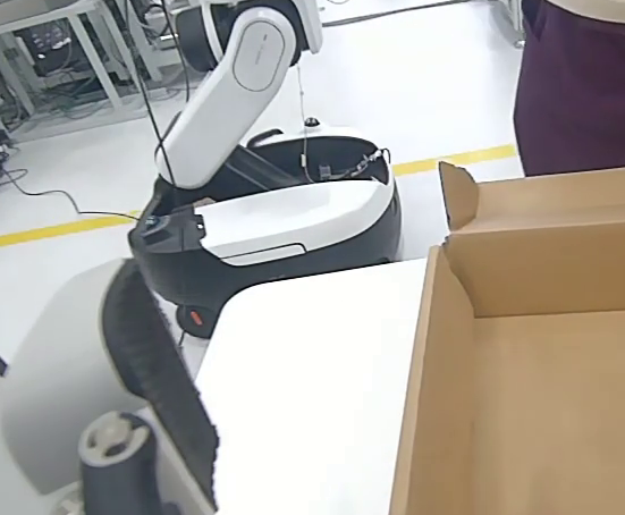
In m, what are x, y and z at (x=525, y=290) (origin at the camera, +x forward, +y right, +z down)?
(0.353, 0.145, 0.022)

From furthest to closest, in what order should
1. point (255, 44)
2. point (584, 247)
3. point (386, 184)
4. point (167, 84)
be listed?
point (167, 84) > point (386, 184) > point (255, 44) > point (584, 247)

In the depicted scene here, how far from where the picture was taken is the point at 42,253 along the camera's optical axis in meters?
2.370

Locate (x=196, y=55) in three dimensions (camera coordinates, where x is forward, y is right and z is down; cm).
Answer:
(132.7, -25.9, -46.2)

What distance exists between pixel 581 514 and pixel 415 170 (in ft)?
6.263

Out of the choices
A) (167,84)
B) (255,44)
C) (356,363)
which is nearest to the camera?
(356,363)

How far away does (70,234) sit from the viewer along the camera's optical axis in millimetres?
2421

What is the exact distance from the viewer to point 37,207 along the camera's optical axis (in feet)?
8.971

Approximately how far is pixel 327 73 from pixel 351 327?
289.5cm

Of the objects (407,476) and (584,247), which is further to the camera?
(584,247)

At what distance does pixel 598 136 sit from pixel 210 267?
1.029 m

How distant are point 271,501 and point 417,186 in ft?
5.564

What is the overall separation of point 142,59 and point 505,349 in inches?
148.16

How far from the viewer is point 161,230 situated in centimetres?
146.3

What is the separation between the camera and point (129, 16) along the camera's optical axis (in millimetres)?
3520

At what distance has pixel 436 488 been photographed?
237 millimetres

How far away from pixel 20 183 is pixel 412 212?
2181 millimetres

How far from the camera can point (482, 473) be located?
28.0cm

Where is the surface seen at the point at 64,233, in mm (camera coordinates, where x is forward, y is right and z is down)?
(2456, -1017, -97)

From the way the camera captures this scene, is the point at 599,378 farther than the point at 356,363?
No

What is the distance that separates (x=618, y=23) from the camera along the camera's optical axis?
45.6 cm

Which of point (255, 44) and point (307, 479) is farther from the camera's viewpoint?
point (255, 44)

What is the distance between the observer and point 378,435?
33.8cm
